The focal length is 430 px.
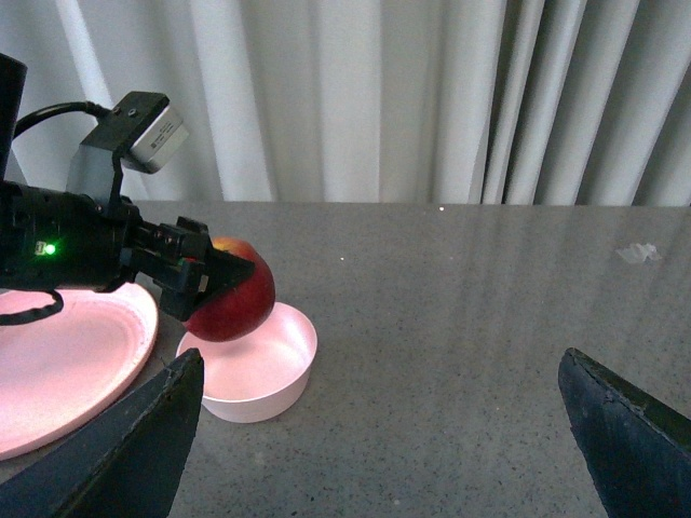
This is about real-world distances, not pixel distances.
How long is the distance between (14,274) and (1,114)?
0.254 ft

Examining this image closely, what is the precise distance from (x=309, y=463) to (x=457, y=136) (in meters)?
0.509

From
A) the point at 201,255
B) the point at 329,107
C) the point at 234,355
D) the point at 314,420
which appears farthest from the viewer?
the point at 329,107

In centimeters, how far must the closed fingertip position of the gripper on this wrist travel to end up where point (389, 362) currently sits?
33.3

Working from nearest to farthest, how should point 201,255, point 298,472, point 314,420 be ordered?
point 201,255 < point 298,472 < point 314,420

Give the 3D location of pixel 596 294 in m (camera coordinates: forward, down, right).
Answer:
(0.517, 0.036, 0.303)

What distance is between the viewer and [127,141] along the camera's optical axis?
245mm

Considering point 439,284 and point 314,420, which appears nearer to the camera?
point 314,420

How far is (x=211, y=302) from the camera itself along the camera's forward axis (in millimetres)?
307

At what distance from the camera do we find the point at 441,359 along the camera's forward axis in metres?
0.426

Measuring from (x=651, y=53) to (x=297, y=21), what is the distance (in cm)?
48.5

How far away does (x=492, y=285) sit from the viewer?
1.748ft

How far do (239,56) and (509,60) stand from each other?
378 mm

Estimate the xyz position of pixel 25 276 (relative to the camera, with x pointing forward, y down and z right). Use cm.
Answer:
(22.1, 0.7, -16.6)

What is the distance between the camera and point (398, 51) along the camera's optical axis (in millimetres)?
593

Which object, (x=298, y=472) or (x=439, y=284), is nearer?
(x=298, y=472)

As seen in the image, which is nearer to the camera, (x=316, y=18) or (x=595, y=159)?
(x=316, y=18)

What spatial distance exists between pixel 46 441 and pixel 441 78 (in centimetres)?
62.1

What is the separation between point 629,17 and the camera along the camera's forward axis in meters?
0.538

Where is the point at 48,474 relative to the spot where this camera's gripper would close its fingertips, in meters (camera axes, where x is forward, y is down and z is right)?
(-0.038, 0.008, -0.052)

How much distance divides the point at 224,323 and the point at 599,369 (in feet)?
0.910

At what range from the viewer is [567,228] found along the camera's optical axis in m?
0.664

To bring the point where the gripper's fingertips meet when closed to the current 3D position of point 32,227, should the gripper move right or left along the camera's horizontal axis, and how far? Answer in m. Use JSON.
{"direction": "left", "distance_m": 0.167}

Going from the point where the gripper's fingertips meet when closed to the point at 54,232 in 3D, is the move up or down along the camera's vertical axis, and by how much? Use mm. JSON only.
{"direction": "up", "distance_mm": 39}

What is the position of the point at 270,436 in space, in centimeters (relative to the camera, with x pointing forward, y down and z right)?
(35.3, 14.2, -6.2)

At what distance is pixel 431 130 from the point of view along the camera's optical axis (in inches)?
26.02

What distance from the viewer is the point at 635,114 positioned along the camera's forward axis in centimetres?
62.2
